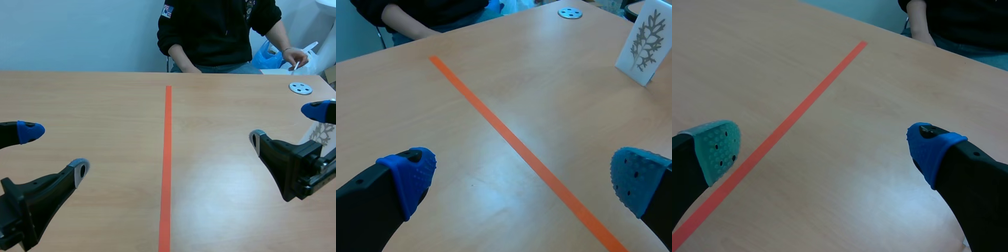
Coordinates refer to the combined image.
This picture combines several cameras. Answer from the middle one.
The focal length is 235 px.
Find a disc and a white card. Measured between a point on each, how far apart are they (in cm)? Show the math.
Disc: at (569, 12), depth ≈ 73.9 cm
White card: at (646, 41), depth ≈ 47.0 cm
Gap in the image plane ≈ 22.9 cm
Depth gap = 73.9 − 47.0 = 26.9 cm
Total distance = √(gap in the image plane² + depth gap²) = √(22.9² + 26.9²) = 35.3 cm
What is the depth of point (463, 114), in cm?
43.6
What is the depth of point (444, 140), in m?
0.395
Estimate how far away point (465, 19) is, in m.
0.907
